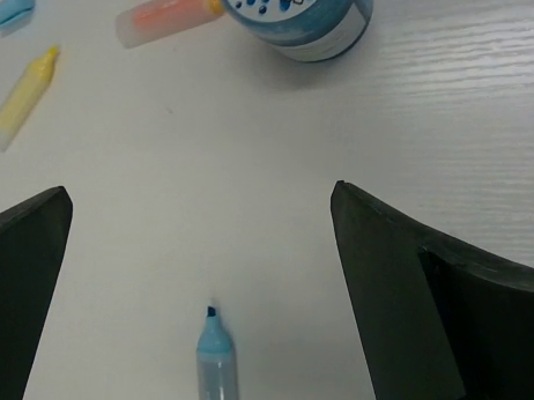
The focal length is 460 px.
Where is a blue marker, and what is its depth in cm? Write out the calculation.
Position in the image: (216, 364)
Edges: (197, 359), (235, 357)
Size in pixels = √((235 - 197)² + (359 - 357)²) = 38 px
True size ≈ 2.3 cm
Distance from the camera = focal length · true size / size in pixels = 460 · 2.3 / 38 = 27.8 cm
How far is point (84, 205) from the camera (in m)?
0.340
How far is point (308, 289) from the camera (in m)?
0.254
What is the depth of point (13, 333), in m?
0.107
